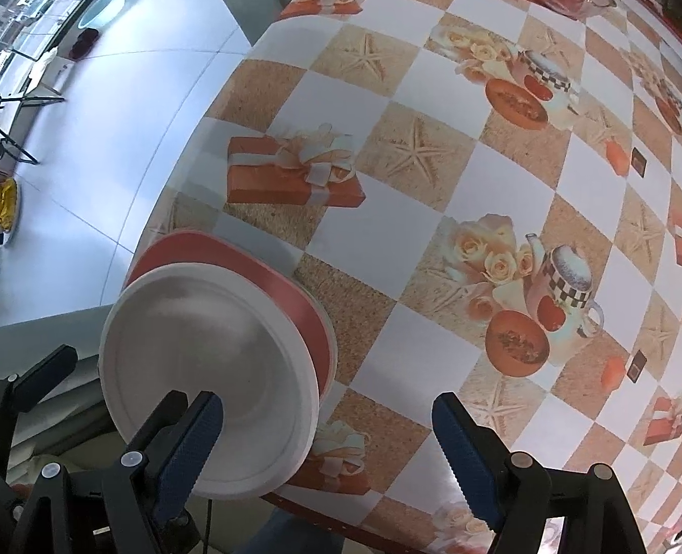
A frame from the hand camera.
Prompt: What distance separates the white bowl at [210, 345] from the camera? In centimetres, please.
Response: It's roughly 17.8 centimetres from the lens.

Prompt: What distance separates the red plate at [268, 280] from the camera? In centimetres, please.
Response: It's roughly 16.3 centimetres from the lens.

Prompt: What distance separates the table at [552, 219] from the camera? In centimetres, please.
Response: It's roughly 17.8 centimetres from the lens.

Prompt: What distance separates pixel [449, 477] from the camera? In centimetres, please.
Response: It's roughly 18.3 centimetres from the lens.

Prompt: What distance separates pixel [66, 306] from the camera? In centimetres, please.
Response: It's roughly 87.3 centimetres from the lens.

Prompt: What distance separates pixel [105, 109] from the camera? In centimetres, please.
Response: It's roughly 86.1 centimetres from the lens.

